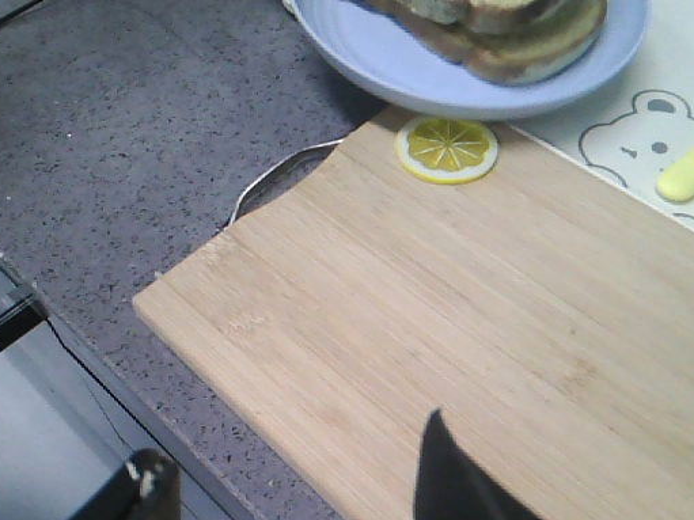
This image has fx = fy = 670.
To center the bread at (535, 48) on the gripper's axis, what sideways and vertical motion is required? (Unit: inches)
Move 5.8 in right and 3.0 in up.

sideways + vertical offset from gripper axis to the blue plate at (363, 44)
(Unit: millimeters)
Shift 49 mm right and 80 mm up.

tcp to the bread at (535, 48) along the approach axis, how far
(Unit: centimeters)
Around 33.2 cm to go.

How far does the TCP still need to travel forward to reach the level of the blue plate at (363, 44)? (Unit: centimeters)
Looks like 37.6 cm.

